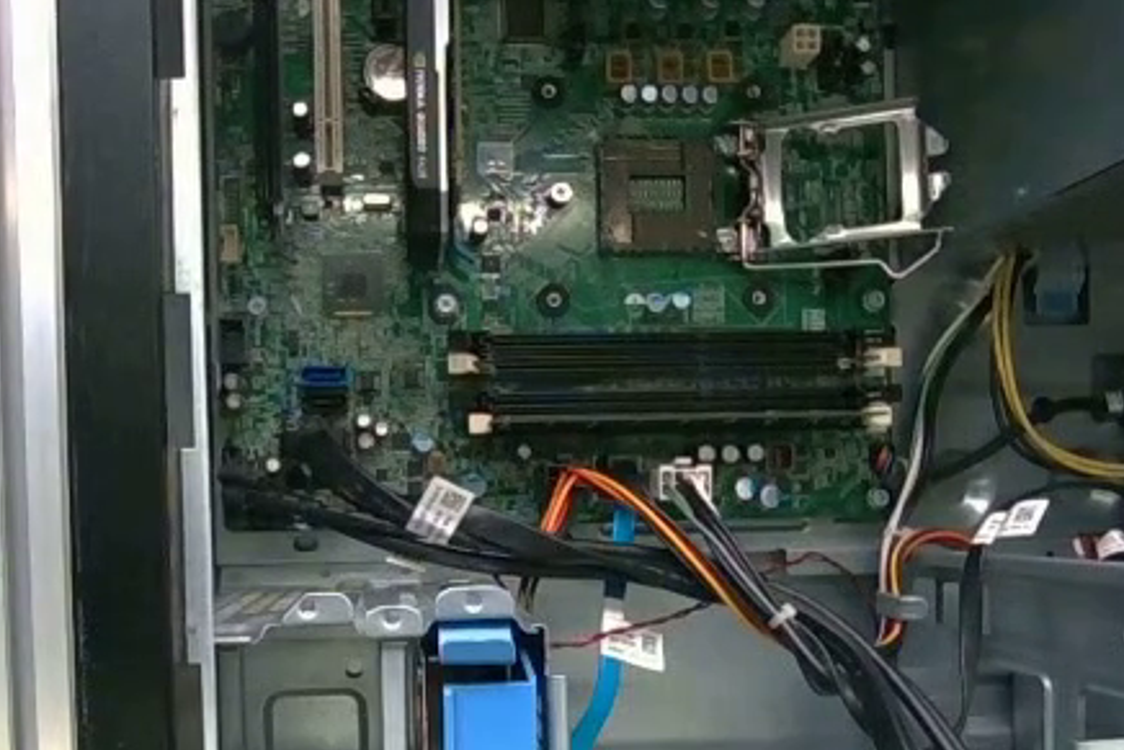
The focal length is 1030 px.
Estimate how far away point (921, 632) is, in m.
0.345
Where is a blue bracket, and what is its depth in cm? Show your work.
Position in the image: (491, 692)
Edges: (444, 714), (539, 710)
Apparent size = sqrt((539 - 444)^2 + (714 - 710)^2) = 95 px
Real size ≈ 2.1 cm
Distance = focal length * real size / apparent size = 1030 * 2.1 / 95 = 22.8 cm
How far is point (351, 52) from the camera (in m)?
0.357
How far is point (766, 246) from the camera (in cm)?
36.7
